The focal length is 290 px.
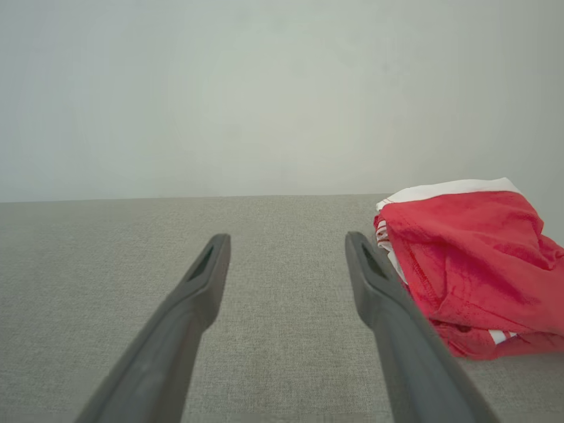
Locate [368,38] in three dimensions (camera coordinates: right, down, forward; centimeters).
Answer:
(16.6, -33.0, 55.8)

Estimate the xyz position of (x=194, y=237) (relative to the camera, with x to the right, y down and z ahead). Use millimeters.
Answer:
(-108, 33, 360)

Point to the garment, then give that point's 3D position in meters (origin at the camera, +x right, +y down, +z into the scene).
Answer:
(485, 271), at (0.150, 0.044, 0.199)

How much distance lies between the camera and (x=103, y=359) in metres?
0.216

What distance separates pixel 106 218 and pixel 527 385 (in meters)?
0.497

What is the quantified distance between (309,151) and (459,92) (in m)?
0.333

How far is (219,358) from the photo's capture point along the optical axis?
21.3 cm

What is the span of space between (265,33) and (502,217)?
20.34 inches

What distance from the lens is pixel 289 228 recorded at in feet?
1.238

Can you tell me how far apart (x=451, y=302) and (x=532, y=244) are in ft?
0.366

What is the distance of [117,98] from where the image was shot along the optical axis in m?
0.612

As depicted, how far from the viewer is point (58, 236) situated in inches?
14.42

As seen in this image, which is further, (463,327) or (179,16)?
(179,16)

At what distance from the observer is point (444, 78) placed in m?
0.580

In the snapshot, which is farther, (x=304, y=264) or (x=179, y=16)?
(x=179, y=16)

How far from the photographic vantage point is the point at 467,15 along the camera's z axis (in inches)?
21.01

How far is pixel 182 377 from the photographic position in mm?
65
